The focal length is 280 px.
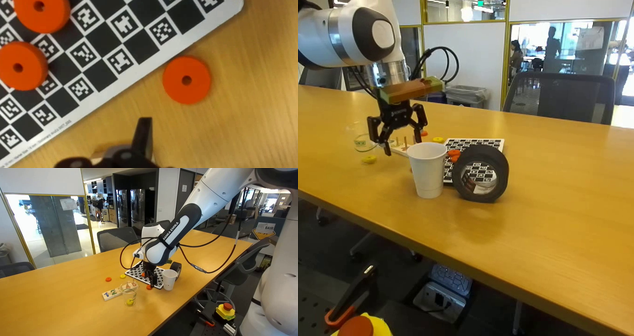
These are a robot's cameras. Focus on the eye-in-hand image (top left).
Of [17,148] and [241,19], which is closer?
[241,19]

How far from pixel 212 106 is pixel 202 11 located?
7.5 cm

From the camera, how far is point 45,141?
24.6 centimetres

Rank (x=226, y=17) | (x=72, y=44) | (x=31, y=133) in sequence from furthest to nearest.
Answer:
(x=31, y=133)
(x=72, y=44)
(x=226, y=17)

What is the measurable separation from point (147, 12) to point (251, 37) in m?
0.079

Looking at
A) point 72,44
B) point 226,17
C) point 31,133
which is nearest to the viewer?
point 226,17

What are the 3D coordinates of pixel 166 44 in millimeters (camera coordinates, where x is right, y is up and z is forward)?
(13, 29, 208)

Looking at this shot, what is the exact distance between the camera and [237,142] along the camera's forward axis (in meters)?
0.226

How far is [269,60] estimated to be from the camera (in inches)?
8.06

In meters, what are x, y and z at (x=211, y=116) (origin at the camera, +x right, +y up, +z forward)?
(0.051, -0.027, 0.224)

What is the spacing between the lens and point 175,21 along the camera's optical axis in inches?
7.94

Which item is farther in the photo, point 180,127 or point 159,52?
point 180,127

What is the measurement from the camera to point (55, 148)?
255 mm

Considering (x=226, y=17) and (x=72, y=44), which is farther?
(x=72, y=44)

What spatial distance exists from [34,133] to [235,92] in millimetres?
170

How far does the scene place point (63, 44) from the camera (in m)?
0.218

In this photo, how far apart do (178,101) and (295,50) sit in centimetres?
9.6

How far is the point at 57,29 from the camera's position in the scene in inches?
8.22

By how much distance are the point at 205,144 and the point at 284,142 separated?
64 mm

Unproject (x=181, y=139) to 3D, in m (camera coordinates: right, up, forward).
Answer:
(0.028, -0.047, 0.233)

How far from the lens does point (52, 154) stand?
0.257 meters

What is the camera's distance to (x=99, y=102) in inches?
9.01

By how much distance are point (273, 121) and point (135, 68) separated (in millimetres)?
118
